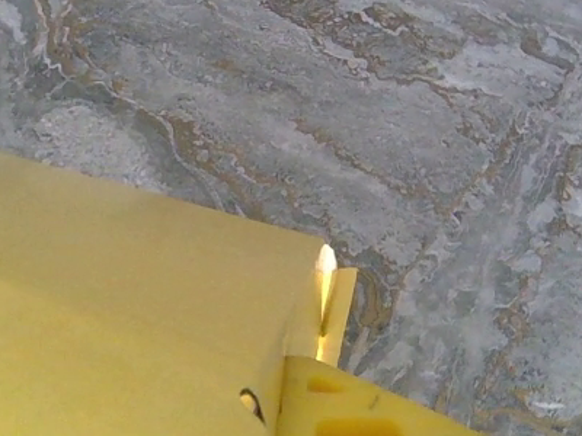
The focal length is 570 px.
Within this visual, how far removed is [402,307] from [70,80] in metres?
0.173

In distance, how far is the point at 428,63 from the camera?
25.8cm

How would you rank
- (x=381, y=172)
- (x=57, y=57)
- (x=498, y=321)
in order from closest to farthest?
(x=498, y=321), (x=381, y=172), (x=57, y=57)

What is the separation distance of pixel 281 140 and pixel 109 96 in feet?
0.261

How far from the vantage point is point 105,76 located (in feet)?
0.822

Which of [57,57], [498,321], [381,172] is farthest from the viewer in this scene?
[57,57]

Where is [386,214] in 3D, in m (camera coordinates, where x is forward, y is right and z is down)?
(0.224, 0.037, -0.002)

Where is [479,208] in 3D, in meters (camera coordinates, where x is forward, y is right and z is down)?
(0.227, 0.074, -0.004)

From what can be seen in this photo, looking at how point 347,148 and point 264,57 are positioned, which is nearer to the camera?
point 347,148

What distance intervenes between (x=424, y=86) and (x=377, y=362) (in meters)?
0.123

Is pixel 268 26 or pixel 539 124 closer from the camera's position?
pixel 539 124

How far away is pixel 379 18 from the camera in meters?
0.269

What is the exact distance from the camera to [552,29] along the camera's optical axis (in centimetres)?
26.8

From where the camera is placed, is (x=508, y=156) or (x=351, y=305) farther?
(x=508, y=156)

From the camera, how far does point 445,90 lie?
0.825 feet

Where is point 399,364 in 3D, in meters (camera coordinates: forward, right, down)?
(0.200, 0.037, 0.050)

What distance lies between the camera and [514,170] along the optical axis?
0.768 feet

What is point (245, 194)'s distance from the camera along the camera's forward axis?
0.227m

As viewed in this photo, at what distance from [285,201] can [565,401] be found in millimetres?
119

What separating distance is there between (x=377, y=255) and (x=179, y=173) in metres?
0.085

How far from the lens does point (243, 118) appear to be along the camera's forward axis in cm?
24.2

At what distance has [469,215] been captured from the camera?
22.5cm

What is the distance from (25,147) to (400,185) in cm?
15.7
